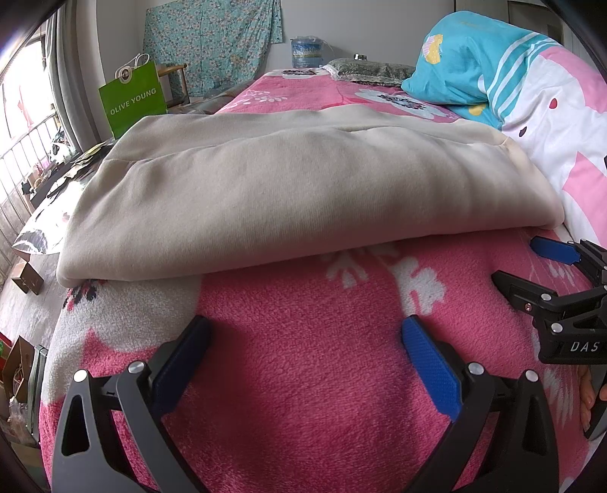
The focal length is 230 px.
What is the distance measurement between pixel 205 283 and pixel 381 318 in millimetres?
90

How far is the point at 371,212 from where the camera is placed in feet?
0.33

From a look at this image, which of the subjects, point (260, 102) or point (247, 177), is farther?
point (260, 102)

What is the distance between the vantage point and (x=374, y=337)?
0.10m

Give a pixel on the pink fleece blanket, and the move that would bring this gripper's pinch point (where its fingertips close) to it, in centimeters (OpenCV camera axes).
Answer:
(303, 379), offset (0.1, 1.6, -4.1)

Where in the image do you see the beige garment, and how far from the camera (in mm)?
(285, 197), 98 mm

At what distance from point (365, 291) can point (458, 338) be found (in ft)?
0.19

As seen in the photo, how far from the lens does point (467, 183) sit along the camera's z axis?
109 millimetres

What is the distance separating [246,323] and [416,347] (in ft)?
0.26

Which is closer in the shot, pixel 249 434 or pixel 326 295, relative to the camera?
pixel 249 434

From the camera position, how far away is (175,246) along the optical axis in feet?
0.30

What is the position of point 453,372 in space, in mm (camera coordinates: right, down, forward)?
(51, 39, 61)

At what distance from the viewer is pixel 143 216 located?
0.10 m

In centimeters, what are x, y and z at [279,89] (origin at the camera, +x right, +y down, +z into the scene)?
(-5.4, -39.9, 45.7)

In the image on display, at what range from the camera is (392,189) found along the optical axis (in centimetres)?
10.1

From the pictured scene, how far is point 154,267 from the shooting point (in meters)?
0.09

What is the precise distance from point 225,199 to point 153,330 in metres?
0.07

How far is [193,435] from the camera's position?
0.227 ft

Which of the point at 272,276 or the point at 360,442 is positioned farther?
the point at 272,276
